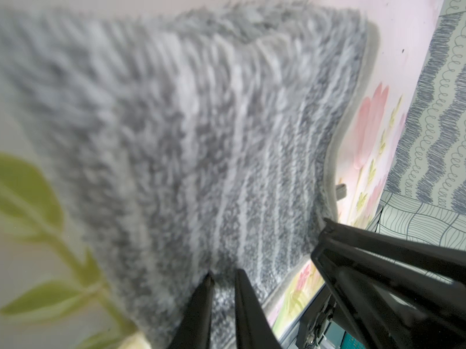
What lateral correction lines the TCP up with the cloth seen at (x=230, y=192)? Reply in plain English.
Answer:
I'd say 0.2 cm to the right.
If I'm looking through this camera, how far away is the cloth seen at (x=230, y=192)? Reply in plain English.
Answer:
The cloth seen at (x=230, y=192) sits about 8.0 cm away.
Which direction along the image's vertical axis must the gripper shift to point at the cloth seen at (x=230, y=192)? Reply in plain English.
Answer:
Nudge it up.
